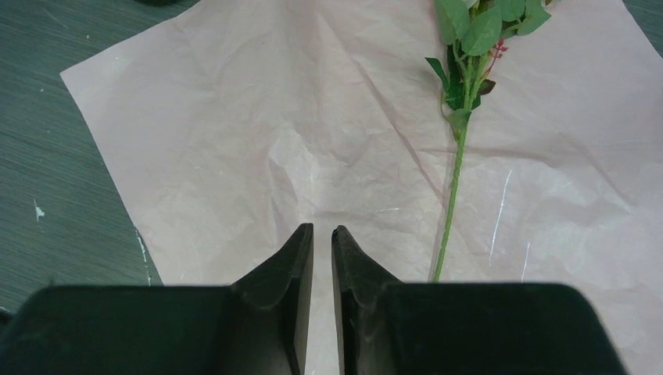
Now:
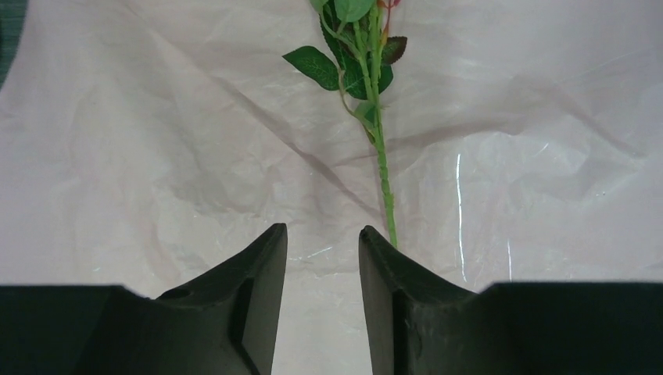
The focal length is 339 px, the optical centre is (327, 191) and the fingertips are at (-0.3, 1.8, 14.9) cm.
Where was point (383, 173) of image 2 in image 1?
[457, 167]
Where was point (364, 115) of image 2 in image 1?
[459, 117]
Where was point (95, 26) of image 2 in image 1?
out of view
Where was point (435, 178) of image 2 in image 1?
[489, 181]
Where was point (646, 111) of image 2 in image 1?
[643, 178]
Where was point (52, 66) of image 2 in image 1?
[241, 8]
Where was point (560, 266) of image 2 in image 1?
[561, 274]
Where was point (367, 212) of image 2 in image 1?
[433, 191]
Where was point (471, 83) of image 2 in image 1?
[529, 127]
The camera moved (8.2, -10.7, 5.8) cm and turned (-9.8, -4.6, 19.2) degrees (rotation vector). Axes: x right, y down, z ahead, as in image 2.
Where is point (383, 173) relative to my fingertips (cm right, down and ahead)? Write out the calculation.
In image 1: (457, 167)
Lens distortion: small
With the camera's turn undone = (457, 167) rotated by (9.8, 4.6, -19.2) degrees = (468, 57)
Shift in y = 57 - 173 = -116 px
Pixels from centre = 57 - 191 = -134 px
Depth = (focal length * move down - pixels from centre * move ahead) / shift = (339 * (-10.7) - (-134) * 5.8) / (-116) = (-3627.3 - (-777.2)) / (-116) = -2850.1 / (-116) = 24.6 cm
Right of the camera = (x - centre x) * depth / focal length = (383 - 327) * 24.6 / 339 = 4.1 cm
Down from the camera = (y - centre y) * depth / focal length = (173 - 191) * 24.6 / 339 = -1.3 cm
From the fingertips = (right, down, depth) - fingertips = (4.1, -1.3, 24.6) - (-0.3, 1.8, 14.9) = (4.4, -3.1, 9.7) cm
Would the fingertips close on that exact spot? no
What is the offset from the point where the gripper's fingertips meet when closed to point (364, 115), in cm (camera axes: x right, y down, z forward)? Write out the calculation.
In image 1: (459, 117)
Lens distortion: small
With the camera's turn undone = (459, 117) rotated by (9.8, 4.6, -19.2) degrees = (455, 1)
Shift in y = 1 - 115 = -114 px
Pixels from centre = 1 - 191 = -190 px
Depth = (focal length * move down - pixels from centre * move ahead) / shift = (339 * (-10.7) - (-190) * 5.8) / (-114) = (-3627.3 - (-1102)) / (-114) = -2525.3 / (-114) = 22.2 cm
Right of the camera = (x - centre x) * depth / focal length = (364 - 327) * 22.2 / 339 = 2.4 cm
Down from the camera = (y - centre y) * depth / focal length = (115 - 191) * 22.2 / 339 = -5.0 cm
From the fingertips = (right, down, depth) - fingertips = (2.4, -5.0, 22.2) - (-0.3, 1.8, 14.9) = (2.7, -6.8, 7.3) cm
Would the fingertips close on that exact spot? no
